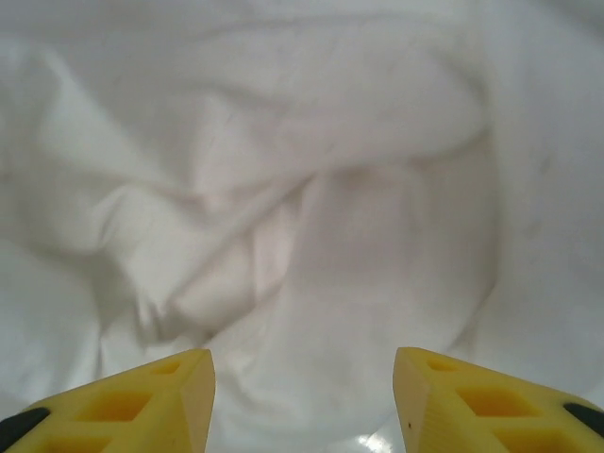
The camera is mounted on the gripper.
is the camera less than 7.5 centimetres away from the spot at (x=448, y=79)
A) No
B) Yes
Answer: A) No
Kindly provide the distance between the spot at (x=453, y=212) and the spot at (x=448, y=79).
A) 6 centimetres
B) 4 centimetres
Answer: A) 6 centimetres
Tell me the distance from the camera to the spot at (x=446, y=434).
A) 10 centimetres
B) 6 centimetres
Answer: B) 6 centimetres
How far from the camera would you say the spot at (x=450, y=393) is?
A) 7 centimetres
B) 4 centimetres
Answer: A) 7 centimetres
